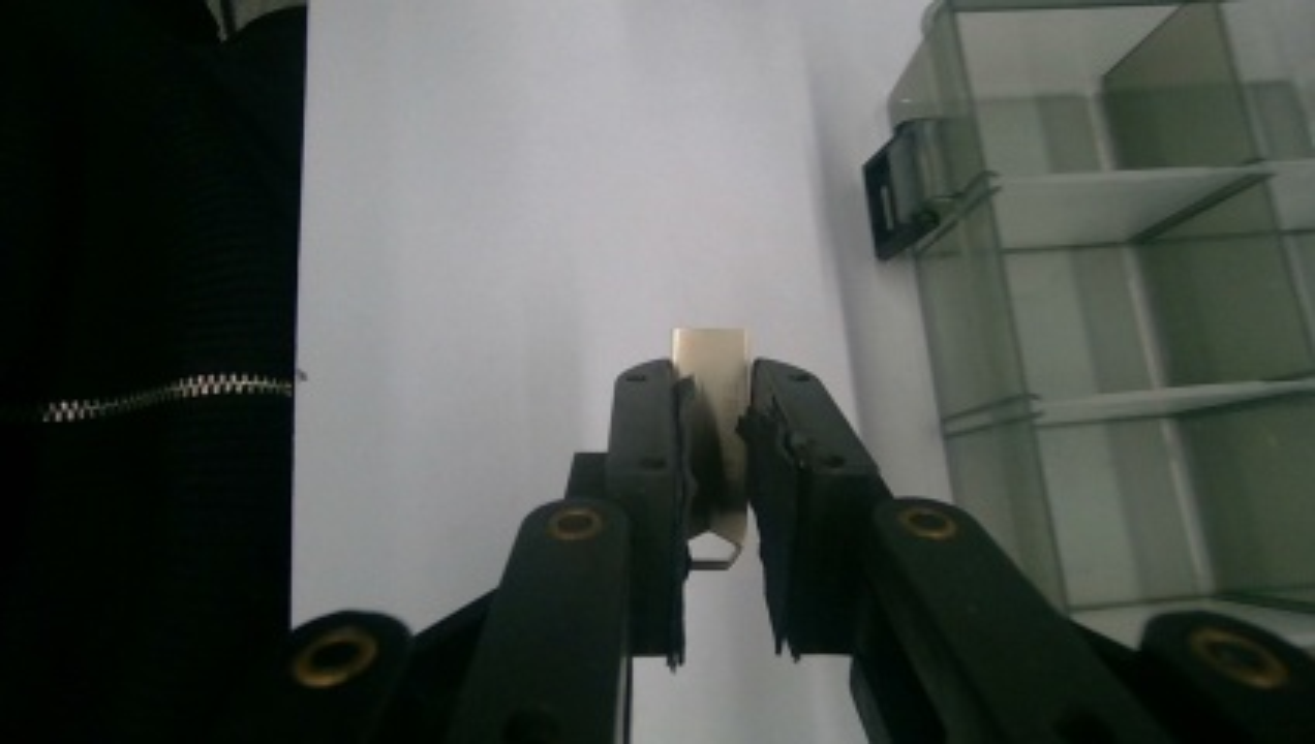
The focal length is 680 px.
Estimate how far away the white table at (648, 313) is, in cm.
17.8
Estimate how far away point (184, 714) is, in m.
0.163
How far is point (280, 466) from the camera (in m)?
0.172
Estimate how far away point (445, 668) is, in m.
0.062
